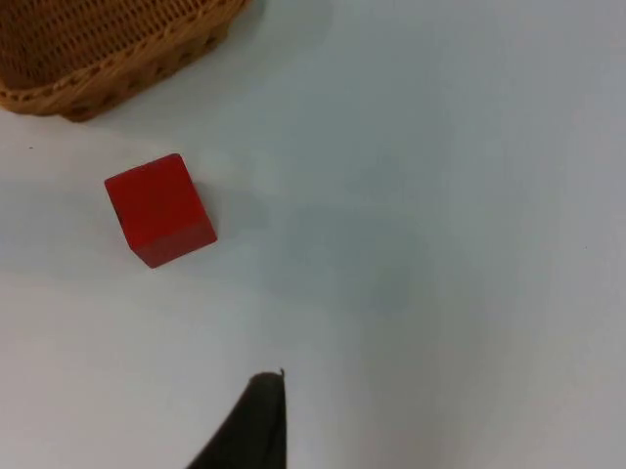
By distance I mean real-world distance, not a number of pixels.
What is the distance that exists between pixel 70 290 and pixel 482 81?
324mm

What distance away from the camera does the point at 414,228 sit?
40.7 cm

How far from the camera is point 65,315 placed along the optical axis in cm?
38.9

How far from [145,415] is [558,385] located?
25.8 cm

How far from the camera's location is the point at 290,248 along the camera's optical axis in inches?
15.85

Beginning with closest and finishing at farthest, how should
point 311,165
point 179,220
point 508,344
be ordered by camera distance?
point 179,220 < point 508,344 < point 311,165

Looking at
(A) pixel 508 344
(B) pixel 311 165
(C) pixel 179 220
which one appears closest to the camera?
(C) pixel 179 220

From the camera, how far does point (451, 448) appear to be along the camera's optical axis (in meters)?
0.366

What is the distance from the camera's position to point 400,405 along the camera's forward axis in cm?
37.3

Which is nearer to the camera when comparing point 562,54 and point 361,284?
point 361,284

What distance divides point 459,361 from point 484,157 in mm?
145

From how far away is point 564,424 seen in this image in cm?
37.0

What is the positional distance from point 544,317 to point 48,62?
38.7 cm

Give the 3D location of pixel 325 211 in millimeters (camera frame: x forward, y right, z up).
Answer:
(411, 9, 28)

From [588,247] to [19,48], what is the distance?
42.0 centimetres

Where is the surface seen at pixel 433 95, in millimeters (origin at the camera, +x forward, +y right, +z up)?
(437, 89, 114)

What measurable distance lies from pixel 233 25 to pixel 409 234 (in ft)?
0.684

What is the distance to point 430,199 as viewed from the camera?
1.356ft

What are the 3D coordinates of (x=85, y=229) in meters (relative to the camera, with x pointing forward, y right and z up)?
(0.406, -0.153, 0.015)

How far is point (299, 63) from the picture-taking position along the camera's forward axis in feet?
1.458

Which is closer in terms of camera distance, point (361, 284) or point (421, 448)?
point (421, 448)

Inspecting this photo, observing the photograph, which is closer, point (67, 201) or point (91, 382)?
point (91, 382)

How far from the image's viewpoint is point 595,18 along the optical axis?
0.458m
